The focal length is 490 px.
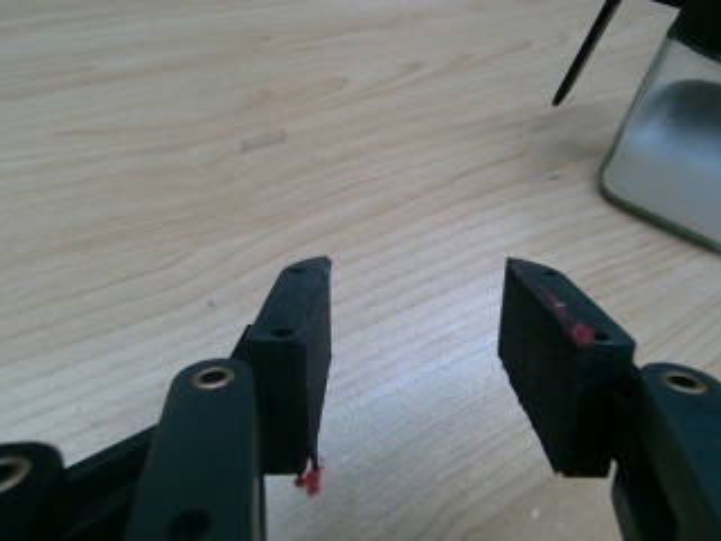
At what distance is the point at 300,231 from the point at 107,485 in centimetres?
12.8

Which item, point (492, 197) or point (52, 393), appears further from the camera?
point (492, 197)

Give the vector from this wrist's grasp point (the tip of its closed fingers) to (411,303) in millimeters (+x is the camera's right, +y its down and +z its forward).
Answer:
(5, 4, 50)

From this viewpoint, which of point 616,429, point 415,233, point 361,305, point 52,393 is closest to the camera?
point 616,429

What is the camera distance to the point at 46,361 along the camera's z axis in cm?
14.0

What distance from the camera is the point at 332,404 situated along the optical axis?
0.14 metres

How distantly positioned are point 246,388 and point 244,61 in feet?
0.80

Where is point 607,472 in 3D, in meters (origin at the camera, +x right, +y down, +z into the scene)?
(0.039, 0.032, 0.075)

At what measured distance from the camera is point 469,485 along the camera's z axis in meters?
0.12

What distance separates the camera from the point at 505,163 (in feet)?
0.72

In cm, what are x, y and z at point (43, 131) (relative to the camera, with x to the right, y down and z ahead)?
(-13.8, -6.0, 21.2)

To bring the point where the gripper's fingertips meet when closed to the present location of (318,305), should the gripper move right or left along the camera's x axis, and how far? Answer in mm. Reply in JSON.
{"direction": "left", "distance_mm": 20}

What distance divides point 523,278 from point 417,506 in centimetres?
6.5

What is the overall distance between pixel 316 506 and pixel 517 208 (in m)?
0.14

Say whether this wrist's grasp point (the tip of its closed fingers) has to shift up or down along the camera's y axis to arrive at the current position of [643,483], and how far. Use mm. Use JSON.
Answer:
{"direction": "down", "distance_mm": 22}

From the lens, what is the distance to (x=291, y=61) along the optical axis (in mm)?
270

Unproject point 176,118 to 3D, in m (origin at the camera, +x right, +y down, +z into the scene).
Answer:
(-0.085, -0.070, 0.226)

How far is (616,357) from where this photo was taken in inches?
2.75

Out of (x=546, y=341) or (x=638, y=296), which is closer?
(x=546, y=341)

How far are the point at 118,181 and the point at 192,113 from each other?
55mm

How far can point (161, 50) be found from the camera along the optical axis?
0.884 ft

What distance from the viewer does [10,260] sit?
0.539ft

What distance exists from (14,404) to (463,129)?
0.672 feet

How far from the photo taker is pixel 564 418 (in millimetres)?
76

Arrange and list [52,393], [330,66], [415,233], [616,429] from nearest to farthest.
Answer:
[616,429] → [52,393] → [415,233] → [330,66]

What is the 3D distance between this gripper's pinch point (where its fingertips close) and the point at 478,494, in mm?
54

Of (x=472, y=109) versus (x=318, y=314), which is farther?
(x=472, y=109)
